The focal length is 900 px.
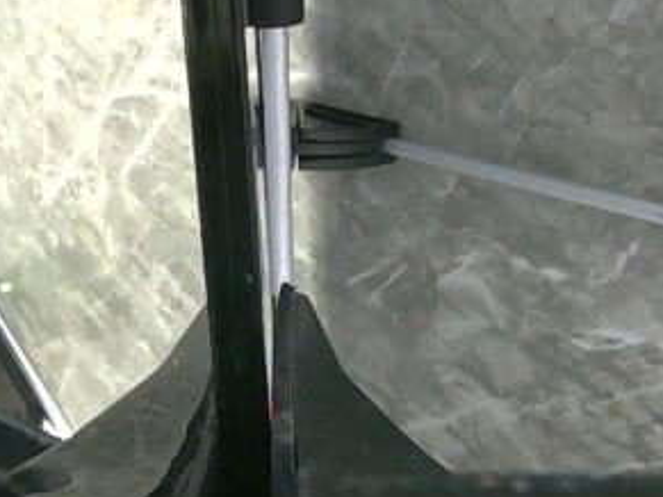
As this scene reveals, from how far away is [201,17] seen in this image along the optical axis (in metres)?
0.083

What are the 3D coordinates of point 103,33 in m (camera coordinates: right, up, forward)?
(-0.101, 0.095, 0.386)

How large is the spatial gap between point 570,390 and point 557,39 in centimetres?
9.8

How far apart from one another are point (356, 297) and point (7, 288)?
305 mm

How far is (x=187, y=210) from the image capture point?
37.3 cm

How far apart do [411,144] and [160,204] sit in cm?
15.2

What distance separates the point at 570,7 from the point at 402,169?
0.252 ft

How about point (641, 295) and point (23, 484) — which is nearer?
point (23, 484)

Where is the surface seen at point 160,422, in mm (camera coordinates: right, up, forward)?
(-17, -17, 90)

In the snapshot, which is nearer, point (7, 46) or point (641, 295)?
point (641, 295)

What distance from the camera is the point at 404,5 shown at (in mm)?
263

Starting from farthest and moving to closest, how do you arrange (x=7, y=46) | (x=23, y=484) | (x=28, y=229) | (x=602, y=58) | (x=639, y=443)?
(x=28, y=229) → (x=7, y=46) → (x=639, y=443) → (x=602, y=58) → (x=23, y=484)

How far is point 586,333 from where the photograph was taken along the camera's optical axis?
0.817 feet

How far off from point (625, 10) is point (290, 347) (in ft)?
0.477

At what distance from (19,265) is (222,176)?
0.458 meters

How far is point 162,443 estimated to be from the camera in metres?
0.084

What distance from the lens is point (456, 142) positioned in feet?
0.866

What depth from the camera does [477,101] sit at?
0.834ft

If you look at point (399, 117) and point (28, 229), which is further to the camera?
point (28, 229)

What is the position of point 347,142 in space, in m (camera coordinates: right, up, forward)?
(0.005, 0.034, 0.285)

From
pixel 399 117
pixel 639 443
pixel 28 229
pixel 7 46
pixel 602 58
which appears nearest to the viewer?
pixel 602 58

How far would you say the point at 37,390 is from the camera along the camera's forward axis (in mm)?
538

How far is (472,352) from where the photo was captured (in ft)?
0.922
